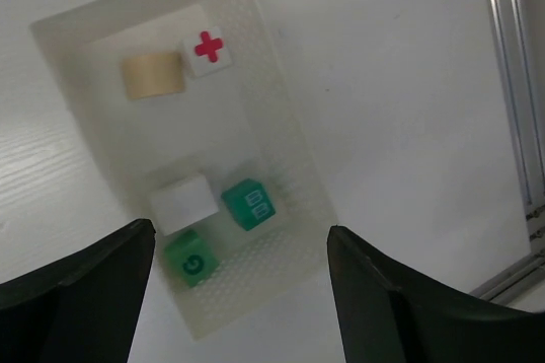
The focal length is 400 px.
Prompt: Along the tool's pointing axis, how far past the tip is the teal cube seen at (250, 203) (cm)? Format: JSON
Response: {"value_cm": 10.6}

Prompt: Is the gripper's aim off the tray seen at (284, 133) by no more than 5 cm? Format: JSON
Response: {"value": false}

Prompt: Is the gripper pointing at the plain white cube seen at (181, 205) tightly enough, meaning within 5 cm? Format: JSON
Response: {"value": false}

Prompt: For alignment with the red cross, what lateral step should the arm take (cm)? Format: JSON Count right as positive.
Response: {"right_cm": -2.8}

Prompt: What's the distance between the gripper's fingertips and the round tan cylinder (cm)? Format: JSON
Response: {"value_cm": 17.7}

Prompt: Is the green cube seen at (191, 258) leftwards compared to the claw? Format: JSON
Response: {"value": true}

